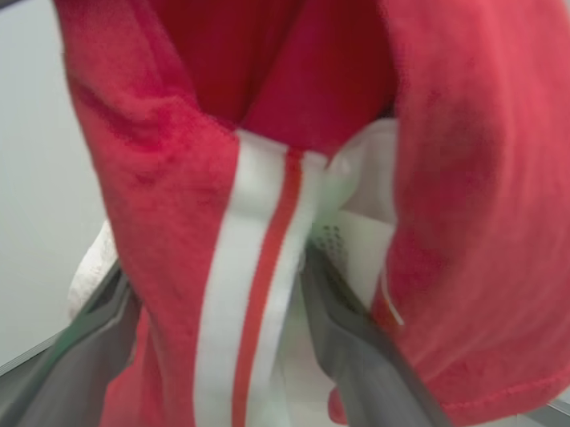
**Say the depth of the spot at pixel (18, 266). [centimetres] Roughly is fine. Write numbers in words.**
Forty-eight centimetres

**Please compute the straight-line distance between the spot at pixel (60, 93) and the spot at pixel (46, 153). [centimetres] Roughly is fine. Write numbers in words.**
Eight centimetres

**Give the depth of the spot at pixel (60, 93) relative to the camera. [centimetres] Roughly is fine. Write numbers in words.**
Forty-six centimetres

